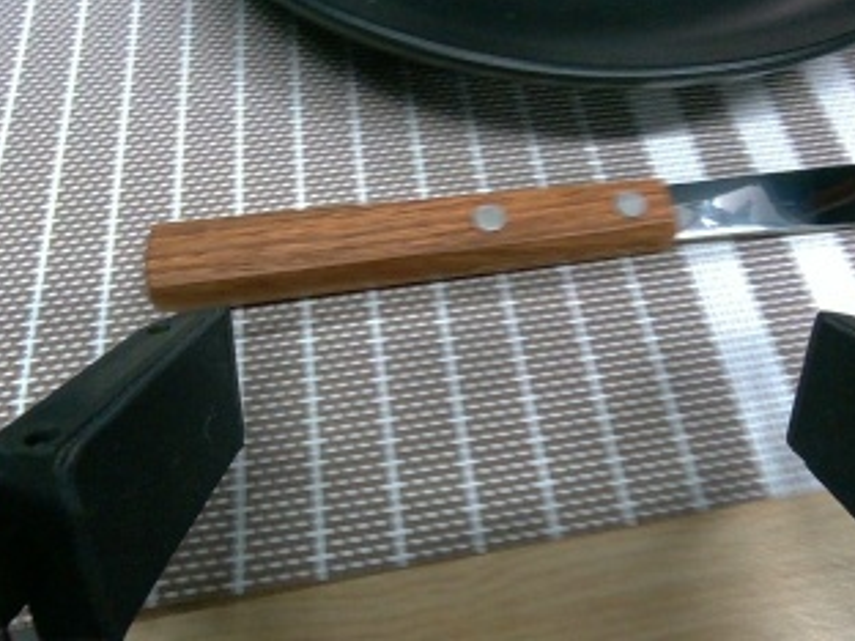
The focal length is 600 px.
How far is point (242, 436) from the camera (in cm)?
9.7
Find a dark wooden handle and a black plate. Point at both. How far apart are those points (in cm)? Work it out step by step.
Dark wooden handle: pixel (278, 256), depth ≈ 10.5 cm
Black plate: pixel (606, 31), depth ≈ 12.2 cm
Difference in the image plane ≈ 7.9 cm
Depth difference = 12.2 - 10.5 = 1.7 cm
Distance = √(difference in the image plane² + depth difference²) = √(7.9² + 1.7²) = 8.1 cm
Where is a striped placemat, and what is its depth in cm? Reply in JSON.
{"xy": [486, 415], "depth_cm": 10.6}
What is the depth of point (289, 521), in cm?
9.8
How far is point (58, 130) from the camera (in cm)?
13.1
